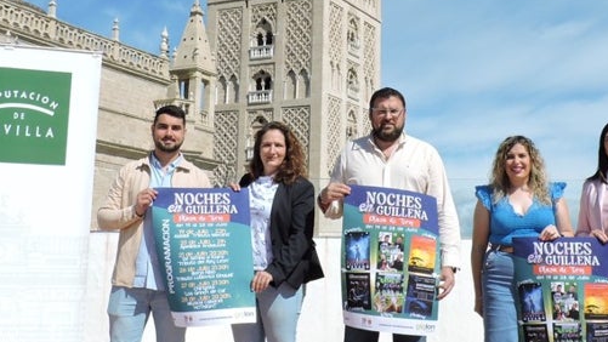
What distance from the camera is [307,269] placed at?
3.77m

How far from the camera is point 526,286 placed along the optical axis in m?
3.64

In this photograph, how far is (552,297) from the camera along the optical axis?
3.60 meters

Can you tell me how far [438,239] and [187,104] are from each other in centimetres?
2043

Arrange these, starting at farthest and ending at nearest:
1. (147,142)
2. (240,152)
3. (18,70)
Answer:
(240,152) → (147,142) → (18,70)

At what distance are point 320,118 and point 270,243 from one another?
33.0 meters

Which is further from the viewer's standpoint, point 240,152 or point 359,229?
point 240,152

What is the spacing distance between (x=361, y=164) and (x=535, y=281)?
1179 mm

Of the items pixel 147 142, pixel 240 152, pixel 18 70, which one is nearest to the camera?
pixel 18 70

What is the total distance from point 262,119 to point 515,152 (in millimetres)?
34902

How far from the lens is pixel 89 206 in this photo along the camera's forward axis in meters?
3.61

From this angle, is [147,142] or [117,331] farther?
[147,142]

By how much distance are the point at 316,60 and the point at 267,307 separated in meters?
34.6

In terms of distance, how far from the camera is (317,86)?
122 feet

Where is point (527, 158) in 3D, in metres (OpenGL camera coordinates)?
(1.31, 0.07, -3.87)

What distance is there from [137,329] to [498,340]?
2.06 meters

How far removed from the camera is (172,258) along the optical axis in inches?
145

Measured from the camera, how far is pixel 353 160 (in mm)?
3914

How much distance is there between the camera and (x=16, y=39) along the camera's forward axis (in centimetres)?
1762

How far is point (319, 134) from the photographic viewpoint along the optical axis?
120 feet

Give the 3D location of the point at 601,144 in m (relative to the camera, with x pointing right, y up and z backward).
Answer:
(1.80, 0.16, -3.99)

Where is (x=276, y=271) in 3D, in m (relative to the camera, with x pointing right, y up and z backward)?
(-0.15, -0.55, -3.66)

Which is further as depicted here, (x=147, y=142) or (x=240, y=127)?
(x=240, y=127)
